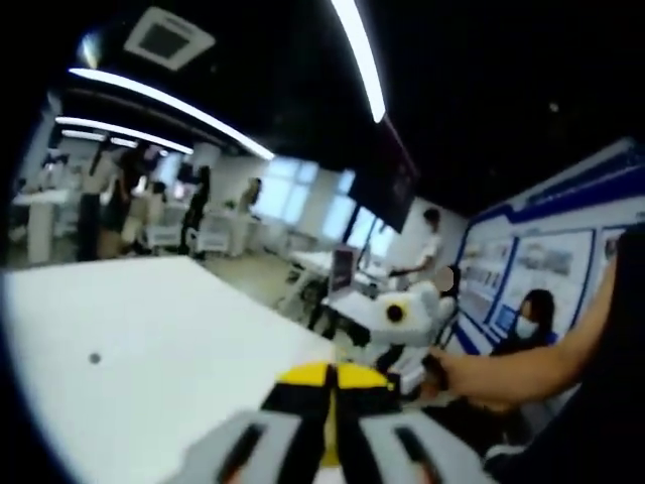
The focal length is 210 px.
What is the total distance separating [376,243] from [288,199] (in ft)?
7.025

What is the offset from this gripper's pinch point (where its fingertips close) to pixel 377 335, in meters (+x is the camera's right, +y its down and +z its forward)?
(0.059, 0.041, 0.124)

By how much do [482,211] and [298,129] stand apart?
3774mm

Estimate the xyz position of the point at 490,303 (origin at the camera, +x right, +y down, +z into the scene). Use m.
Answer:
(1.764, 0.465, 1.845)

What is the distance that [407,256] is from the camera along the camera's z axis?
3931 mm

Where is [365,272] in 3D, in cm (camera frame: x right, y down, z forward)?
(27.8, 9.6, 175.8)

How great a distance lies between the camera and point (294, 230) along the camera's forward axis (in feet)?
14.689

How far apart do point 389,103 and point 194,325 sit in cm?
270.6

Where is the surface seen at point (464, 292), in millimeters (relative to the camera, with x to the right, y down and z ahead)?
(1983, 475, 2714)

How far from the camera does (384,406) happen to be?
6.3cm

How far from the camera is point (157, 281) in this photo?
0.631 m

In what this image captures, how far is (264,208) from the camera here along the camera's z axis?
15.081 ft

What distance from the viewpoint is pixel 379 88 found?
1.360 meters

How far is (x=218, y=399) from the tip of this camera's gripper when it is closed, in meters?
0.396

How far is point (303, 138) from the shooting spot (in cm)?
386.0

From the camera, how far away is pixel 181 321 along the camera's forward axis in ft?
1.681

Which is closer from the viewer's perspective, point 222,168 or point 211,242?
point 211,242

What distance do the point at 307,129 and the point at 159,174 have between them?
4010 millimetres

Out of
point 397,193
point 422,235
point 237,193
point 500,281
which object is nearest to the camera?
point 397,193

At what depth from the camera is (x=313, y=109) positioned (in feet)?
8.859

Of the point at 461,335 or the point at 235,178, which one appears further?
the point at 235,178

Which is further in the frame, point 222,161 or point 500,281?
point 222,161

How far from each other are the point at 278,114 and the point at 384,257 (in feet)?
11.029

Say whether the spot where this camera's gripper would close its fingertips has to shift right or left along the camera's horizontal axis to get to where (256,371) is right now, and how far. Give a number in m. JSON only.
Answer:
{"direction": "left", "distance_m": 0.192}

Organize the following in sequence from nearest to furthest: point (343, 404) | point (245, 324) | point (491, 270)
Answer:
1. point (343, 404)
2. point (245, 324)
3. point (491, 270)

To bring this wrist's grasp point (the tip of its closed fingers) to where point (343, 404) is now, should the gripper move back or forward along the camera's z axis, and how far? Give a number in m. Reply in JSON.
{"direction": "back", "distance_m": 0.059}

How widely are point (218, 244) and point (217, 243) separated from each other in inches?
0.88
